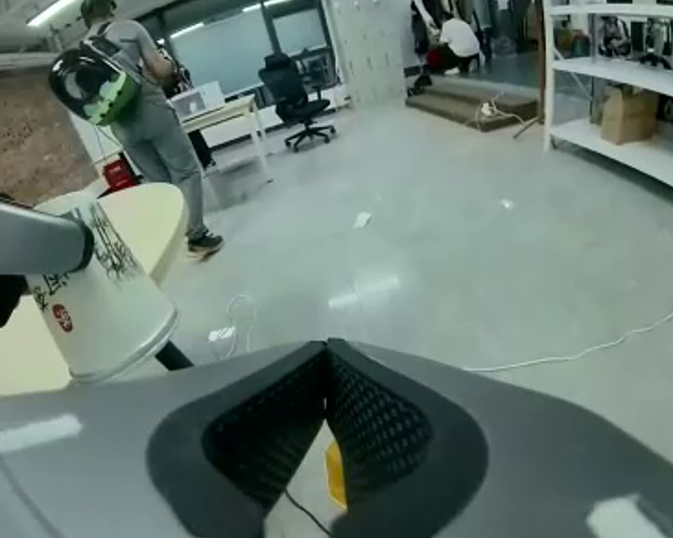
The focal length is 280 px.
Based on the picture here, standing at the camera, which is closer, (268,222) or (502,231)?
(502,231)

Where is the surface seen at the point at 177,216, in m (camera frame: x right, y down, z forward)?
(-0.278, -0.083, 0.442)

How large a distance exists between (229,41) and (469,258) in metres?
4.740

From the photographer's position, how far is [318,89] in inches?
114.41

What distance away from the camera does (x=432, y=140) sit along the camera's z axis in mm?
2305

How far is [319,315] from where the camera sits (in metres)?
1.192

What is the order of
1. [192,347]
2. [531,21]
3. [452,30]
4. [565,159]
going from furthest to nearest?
[531,21]
[452,30]
[565,159]
[192,347]

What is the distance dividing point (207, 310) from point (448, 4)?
513.7 centimetres

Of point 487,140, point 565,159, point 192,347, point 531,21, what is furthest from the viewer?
point 531,21

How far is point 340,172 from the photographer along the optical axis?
88.40 inches

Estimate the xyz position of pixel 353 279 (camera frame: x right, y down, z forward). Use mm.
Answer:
(77, 48, 1306)

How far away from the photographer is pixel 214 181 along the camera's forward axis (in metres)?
2.922

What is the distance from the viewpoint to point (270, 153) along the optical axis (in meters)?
3.173

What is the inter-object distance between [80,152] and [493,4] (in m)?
7.962

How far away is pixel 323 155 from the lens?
104.40 inches

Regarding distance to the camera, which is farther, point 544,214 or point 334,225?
point 334,225

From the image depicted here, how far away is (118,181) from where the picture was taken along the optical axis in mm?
3651

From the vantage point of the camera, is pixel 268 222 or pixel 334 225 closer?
pixel 334 225

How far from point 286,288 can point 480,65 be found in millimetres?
4800

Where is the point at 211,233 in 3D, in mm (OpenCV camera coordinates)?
(-943, -245, 1980)

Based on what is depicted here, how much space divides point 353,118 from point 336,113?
67.2 cm

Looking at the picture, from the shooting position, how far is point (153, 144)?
55.05 inches

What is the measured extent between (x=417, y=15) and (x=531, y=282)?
4.546 m
